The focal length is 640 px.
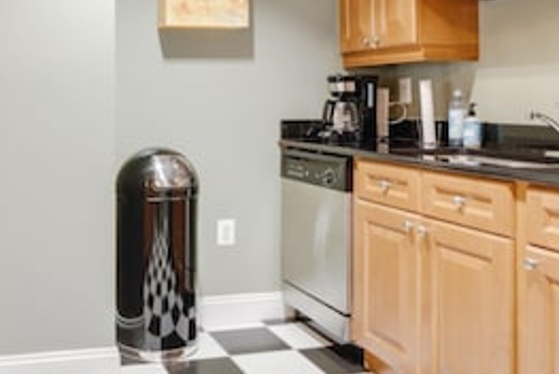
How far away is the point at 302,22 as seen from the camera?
10.7 ft

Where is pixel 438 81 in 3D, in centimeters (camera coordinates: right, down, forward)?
(72, -51, 321)

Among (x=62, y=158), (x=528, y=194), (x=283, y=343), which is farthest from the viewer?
(x=283, y=343)

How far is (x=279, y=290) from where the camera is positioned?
11.0 feet

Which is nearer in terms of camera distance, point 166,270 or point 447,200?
point 447,200

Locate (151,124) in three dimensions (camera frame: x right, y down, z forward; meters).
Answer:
(-0.61, -0.30, 2.99)

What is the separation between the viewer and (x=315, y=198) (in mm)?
2965

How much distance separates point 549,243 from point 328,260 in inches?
43.8

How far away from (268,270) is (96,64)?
4.73 ft

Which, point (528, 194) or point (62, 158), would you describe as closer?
point (528, 194)

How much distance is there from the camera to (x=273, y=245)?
10.8 feet

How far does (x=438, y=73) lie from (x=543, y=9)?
24.9 inches

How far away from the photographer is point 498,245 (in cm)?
211

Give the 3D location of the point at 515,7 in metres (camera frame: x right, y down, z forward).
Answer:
(0.91, -0.73, 2.77)

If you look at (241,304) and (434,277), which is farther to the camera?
(241,304)

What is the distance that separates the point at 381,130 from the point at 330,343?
3.41 ft

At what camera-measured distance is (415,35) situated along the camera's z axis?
9.31 feet

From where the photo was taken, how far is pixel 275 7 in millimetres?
3192

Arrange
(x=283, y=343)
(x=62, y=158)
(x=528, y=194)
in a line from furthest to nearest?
(x=283, y=343) > (x=62, y=158) > (x=528, y=194)

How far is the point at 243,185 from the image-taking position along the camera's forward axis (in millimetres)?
3208

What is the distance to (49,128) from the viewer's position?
7.57 ft

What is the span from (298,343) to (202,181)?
2.76 feet

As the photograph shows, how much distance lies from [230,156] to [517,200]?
146 centimetres
